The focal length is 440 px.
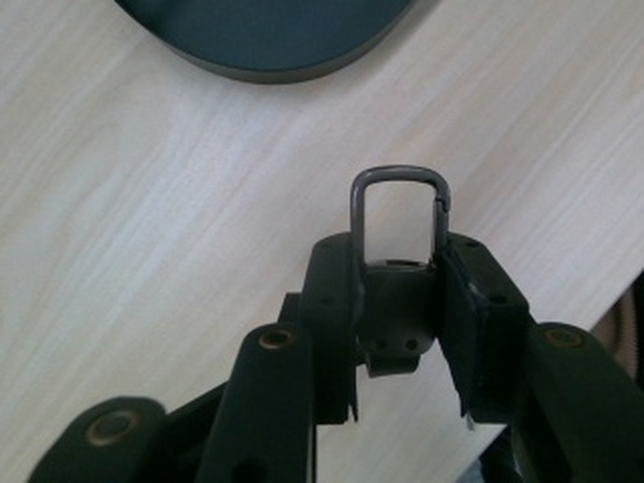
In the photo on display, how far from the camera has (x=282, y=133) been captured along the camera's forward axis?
0.21 m

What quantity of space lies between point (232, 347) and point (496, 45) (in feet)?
0.64

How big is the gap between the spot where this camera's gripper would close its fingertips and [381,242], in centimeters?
10.4

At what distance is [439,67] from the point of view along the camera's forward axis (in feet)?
0.67

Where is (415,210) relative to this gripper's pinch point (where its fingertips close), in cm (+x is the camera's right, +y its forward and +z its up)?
(2.8, 10.1, 2.2)

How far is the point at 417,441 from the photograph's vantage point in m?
0.23

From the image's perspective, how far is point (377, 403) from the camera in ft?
0.74

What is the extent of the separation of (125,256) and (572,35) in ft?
0.79

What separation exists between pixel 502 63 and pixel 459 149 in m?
0.05

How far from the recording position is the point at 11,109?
7.95 inches

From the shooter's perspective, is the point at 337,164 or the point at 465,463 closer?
the point at 337,164

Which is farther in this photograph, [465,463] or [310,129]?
[465,463]

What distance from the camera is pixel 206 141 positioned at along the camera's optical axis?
206 mm

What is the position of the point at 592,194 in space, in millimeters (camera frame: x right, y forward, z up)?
(139, 213, 24)

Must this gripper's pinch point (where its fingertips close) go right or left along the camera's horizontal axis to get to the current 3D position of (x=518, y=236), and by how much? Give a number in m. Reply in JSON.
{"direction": "right", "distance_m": 0.082}

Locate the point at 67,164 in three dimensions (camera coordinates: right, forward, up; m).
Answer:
(-0.116, 0.206, 0.035)

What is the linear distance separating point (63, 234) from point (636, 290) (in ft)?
1.12

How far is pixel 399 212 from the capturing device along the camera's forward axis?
0.697 feet

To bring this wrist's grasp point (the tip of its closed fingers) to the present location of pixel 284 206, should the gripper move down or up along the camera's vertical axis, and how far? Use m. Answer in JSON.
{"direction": "up", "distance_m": 0.023}

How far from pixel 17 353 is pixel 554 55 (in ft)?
0.97

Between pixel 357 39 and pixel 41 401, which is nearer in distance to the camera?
pixel 357 39

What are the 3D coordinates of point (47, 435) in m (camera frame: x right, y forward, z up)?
(-0.136, 0.225, -0.096)

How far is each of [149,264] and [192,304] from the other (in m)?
0.03

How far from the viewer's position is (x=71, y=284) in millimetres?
214

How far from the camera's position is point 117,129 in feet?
0.67
